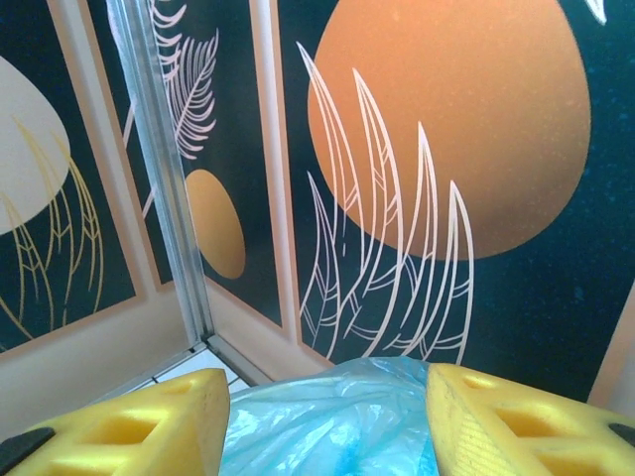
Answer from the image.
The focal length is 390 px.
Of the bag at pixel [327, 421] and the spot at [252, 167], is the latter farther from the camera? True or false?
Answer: True.
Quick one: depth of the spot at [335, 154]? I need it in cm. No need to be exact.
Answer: 36 centimetres.
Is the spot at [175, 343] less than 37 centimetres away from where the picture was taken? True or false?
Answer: False.
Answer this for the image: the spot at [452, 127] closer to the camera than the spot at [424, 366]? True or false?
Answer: False.
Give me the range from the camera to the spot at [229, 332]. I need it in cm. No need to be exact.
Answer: 71 centimetres.
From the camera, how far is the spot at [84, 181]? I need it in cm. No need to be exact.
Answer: 55 centimetres.
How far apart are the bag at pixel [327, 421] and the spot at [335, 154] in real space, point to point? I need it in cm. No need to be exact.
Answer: 23 centimetres.
